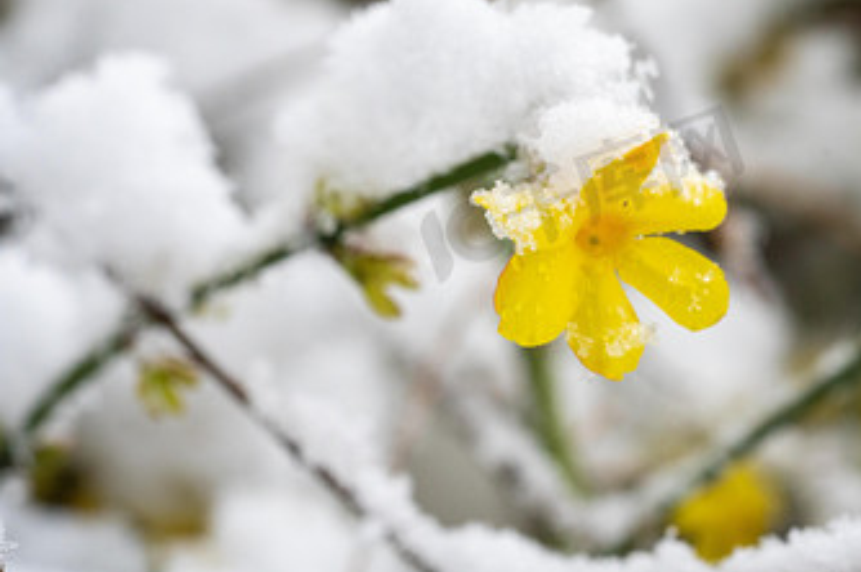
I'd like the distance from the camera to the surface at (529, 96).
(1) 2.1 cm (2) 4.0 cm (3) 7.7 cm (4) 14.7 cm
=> 4
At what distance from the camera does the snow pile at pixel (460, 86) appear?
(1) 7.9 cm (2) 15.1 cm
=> 2
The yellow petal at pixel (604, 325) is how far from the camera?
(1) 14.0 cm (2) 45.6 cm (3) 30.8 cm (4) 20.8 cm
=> 1
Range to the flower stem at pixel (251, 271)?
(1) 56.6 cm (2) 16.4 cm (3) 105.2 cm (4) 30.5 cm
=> 2
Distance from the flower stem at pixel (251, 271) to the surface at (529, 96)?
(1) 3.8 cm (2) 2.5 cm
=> 1
